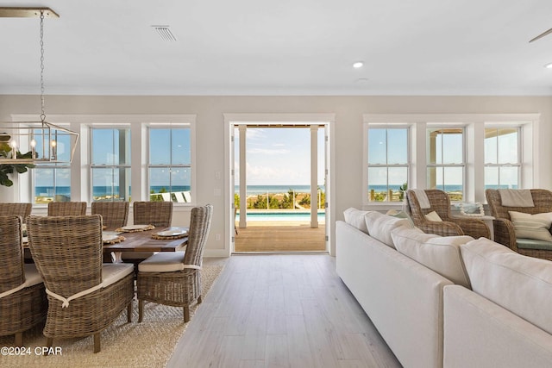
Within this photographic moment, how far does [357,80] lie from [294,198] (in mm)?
7520

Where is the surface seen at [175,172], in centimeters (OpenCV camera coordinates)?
(-174, -19, 512)

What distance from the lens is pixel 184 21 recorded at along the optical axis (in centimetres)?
286

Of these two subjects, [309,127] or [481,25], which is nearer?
[481,25]

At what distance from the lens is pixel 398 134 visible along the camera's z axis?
17.1ft

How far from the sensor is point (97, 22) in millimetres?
2877

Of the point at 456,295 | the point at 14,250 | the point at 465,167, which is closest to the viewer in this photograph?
the point at 456,295

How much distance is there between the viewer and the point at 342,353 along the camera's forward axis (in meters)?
2.08

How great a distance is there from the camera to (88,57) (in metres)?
3.67

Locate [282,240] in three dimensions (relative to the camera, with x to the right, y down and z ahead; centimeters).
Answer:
(13, 118, 614)

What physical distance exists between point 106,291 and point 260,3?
8.76ft

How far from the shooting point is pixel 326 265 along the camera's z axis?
14.3 ft

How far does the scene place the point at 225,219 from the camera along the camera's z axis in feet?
16.2

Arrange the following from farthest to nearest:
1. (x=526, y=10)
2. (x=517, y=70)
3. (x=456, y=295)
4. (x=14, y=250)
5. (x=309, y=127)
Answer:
(x=309, y=127) > (x=517, y=70) > (x=526, y=10) > (x=14, y=250) > (x=456, y=295)

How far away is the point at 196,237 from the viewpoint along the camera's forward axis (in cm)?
265

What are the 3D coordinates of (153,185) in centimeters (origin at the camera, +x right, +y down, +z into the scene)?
(-213, 3, 513)

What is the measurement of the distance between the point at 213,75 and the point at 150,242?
270 cm

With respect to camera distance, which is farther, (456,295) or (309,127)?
(309,127)

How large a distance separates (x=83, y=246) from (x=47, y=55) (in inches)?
116

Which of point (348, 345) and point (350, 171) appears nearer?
point (348, 345)

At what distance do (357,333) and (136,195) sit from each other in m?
4.07

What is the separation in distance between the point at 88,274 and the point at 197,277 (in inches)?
38.1

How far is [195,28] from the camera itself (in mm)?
2963
